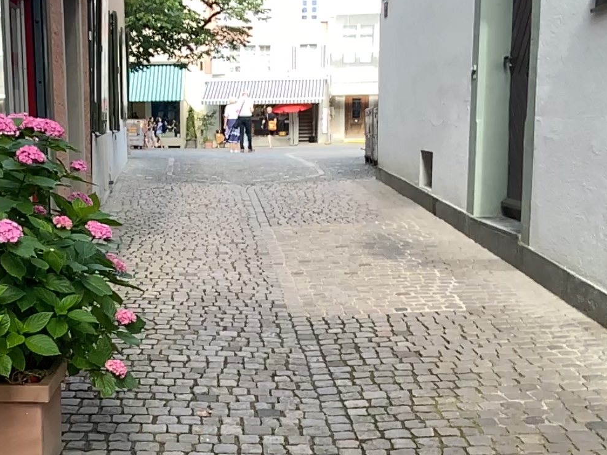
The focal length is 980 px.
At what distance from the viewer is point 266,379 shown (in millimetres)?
4601

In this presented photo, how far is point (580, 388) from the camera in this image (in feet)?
14.6

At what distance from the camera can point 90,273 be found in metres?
3.33

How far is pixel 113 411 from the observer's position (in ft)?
13.2

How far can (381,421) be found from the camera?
4084 millimetres
